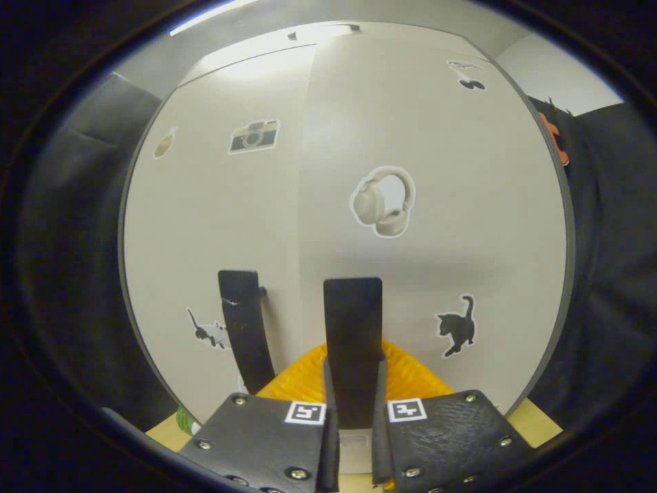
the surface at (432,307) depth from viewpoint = 14.6 cm
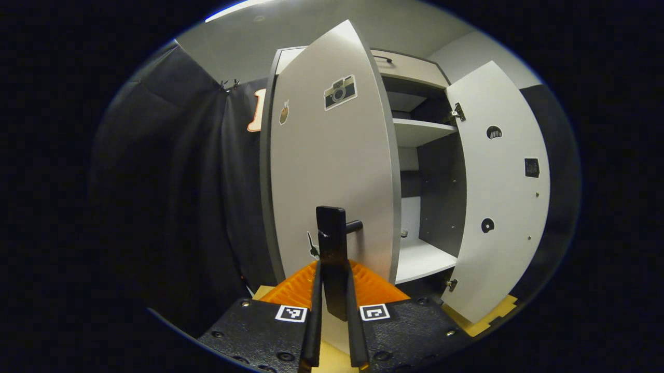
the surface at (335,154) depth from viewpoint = 17.0 cm
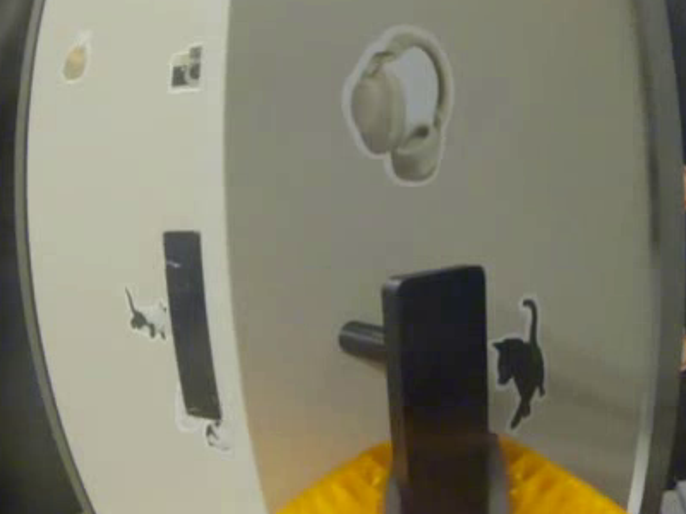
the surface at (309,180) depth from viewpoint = 15.4 cm
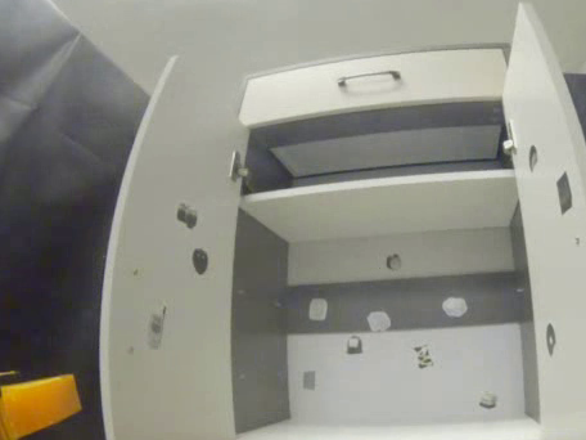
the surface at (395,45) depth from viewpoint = 213.3 cm
